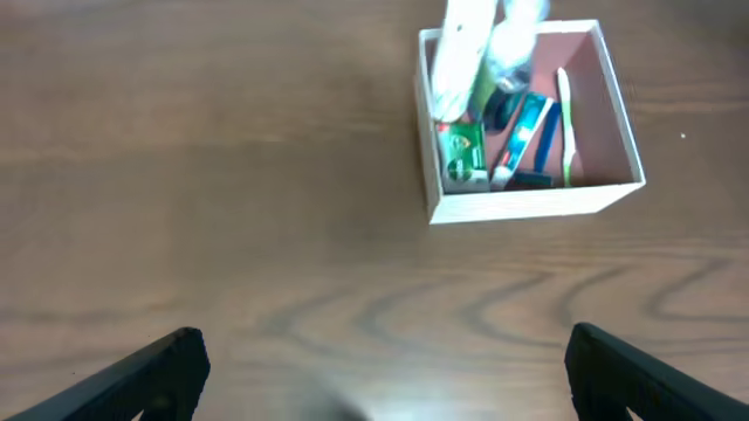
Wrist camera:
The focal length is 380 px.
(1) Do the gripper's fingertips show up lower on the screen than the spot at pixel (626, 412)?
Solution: No.
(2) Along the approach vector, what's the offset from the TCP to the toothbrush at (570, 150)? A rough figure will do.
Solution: 14 in.
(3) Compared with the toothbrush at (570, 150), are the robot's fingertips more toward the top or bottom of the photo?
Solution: Bottom.
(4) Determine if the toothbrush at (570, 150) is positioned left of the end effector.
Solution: No.
